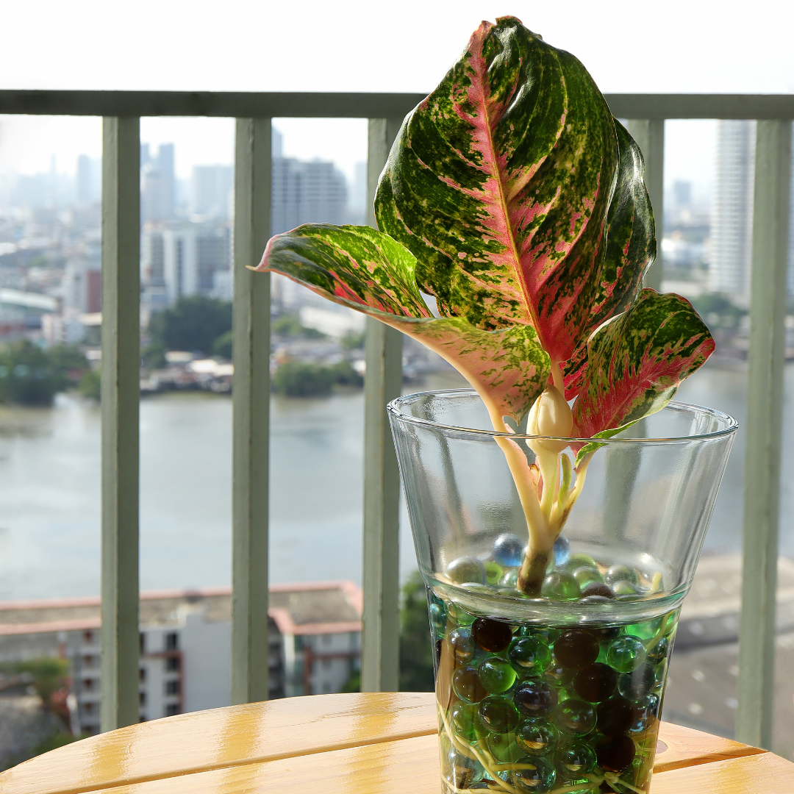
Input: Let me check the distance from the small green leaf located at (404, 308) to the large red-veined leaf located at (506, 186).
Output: approximately 5.2 cm
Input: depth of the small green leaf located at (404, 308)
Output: approximately 40.7 cm
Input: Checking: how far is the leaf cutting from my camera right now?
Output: approximately 40.5 cm
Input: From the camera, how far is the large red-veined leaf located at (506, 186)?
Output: approximately 39.7 cm
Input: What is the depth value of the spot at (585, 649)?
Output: approximately 39.3 cm
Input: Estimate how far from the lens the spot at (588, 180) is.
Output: approximately 39.0 cm
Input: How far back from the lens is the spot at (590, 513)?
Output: approximately 40.3 cm
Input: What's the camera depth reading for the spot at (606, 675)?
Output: approximately 39.7 cm
